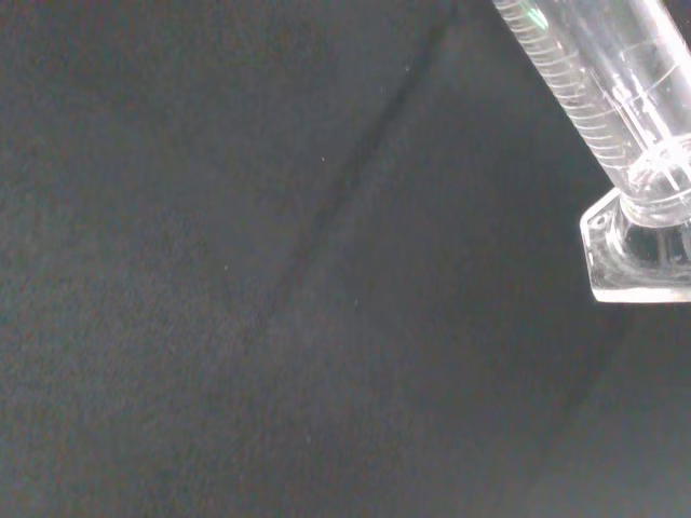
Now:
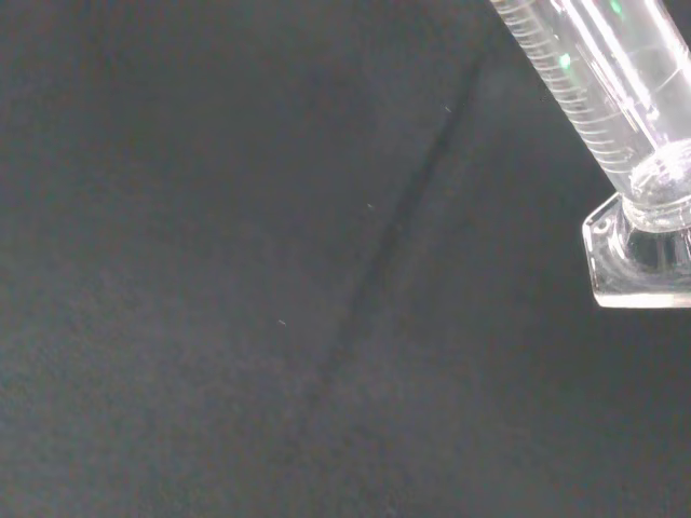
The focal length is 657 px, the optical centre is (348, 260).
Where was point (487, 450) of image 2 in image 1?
[398, 389]
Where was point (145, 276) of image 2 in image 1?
[86, 211]
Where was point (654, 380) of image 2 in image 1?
[543, 333]
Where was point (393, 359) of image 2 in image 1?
[327, 307]
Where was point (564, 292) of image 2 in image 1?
[483, 253]
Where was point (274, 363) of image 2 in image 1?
[214, 305]
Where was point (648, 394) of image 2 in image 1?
[536, 344]
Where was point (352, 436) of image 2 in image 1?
[281, 376]
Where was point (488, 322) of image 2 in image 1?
[415, 276]
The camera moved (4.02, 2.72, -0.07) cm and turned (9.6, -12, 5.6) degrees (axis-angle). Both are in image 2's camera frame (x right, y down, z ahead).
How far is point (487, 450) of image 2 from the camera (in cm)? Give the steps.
In image 1: (398, 389)
Lens distortion: small
Without the rotation = (398, 389) rotated by (-9.6, 12, -5.6) degrees = (567, 504)
Disparity in x = 567 - 487 = 80 px
Pixels from centre = 567 - 348 = 219 px
Depth = (focal length · move right - pixels from centre · move ahead) / disparity = (657 · 4.02 - 219 · (-0.07)) / 80 = (2641.14 - (-15.33)) / 80 = 2656.47 / 80 = 33.2 cm
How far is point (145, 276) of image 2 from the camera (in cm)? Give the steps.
In image 1: (86, 211)
Lens distortion: small
Without the rotation = (86, 211) rotated by (-9.6, 12, -5.6) degrees = (236, 339)
Disparity in x = 236 - 145 = 91 px
Pixels from centre = 236 - 348 = -112 px
Depth = (focal length · move right - pixels from centre · move ahead) / disparity = (657 · 4.02 - (-112) · (-0.07)) / 91 = (2641.14 - 7.84) / 91 = 2633.3 / 91 = 28.9 cm
